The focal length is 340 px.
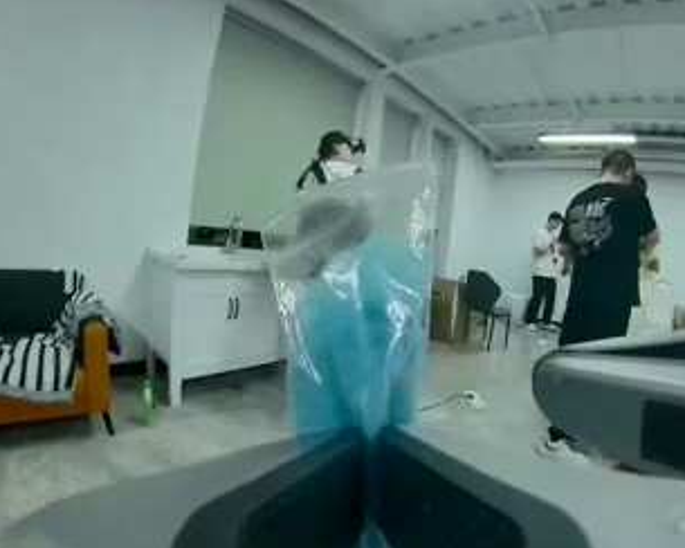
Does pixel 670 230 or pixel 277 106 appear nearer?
pixel 277 106

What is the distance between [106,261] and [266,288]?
0.898 metres

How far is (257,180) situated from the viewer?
7.698 ft

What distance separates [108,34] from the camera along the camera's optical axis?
138.7 cm

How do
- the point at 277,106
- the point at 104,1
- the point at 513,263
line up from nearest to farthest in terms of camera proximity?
the point at 104,1, the point at 277,106, the point at 513,263

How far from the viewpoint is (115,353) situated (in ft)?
4.090

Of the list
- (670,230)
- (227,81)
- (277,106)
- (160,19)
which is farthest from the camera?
(670,230)

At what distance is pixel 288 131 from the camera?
244.9 centimetres

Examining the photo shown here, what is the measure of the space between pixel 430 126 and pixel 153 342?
341.8cm

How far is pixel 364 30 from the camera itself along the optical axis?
241.6cm

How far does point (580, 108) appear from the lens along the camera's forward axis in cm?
295.6

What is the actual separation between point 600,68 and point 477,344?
2939 mm

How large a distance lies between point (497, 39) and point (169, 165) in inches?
97.49

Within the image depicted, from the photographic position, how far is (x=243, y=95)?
2125 millimetres

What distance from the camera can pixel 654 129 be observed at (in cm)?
280.7

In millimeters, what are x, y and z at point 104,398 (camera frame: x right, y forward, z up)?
(-958, 1183, -505)

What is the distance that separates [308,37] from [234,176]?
4.174 feet

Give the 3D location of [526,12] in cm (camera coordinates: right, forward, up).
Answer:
(131.8, 186.7, 190.4)

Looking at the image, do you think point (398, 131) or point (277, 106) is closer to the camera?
point (277, 106)

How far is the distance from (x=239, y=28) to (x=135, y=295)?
1.884 meters

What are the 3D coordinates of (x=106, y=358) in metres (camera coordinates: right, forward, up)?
(-0.930, 1.184, -0.336)

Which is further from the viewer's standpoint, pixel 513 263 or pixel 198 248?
pixel 513 263

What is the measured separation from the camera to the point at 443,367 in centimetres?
263.3
